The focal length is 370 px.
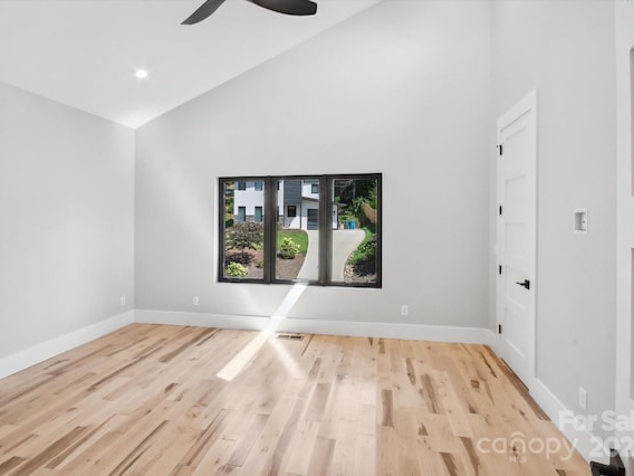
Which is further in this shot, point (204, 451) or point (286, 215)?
point (286, 215)

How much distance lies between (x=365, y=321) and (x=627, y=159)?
150 inches

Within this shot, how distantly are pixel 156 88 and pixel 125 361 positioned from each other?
9.60 feet

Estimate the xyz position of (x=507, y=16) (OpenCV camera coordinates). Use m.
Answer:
(1.84, -2.14, 3.55)

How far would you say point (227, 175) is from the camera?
474cm

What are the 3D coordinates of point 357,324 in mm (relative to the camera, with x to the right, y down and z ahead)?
(487, 1035, 4399)

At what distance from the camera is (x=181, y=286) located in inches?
191

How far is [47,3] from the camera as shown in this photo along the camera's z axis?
2504 mm

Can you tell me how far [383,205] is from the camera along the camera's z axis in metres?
4.34

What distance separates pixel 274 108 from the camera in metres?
4.59

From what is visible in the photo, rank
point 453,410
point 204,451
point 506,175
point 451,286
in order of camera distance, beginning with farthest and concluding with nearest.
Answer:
point 451,286, point 506,175, point 453,410, point 204,451

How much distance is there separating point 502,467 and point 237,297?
3.41 meters

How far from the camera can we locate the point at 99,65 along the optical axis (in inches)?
132

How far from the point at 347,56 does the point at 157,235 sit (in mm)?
3307

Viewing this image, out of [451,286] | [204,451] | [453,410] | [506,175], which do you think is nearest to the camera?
[204,451]

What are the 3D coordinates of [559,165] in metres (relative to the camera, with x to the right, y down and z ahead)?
(1.63, -0.48, 2.46)

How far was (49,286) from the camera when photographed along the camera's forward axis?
370cm

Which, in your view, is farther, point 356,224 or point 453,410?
point 356,224

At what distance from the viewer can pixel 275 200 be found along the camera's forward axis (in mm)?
4742

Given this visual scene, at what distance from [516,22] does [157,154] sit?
14.0 ft

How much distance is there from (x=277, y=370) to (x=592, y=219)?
2701 mm

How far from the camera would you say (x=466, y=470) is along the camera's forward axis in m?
2.02

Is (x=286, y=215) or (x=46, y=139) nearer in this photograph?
(x=46, y=139)
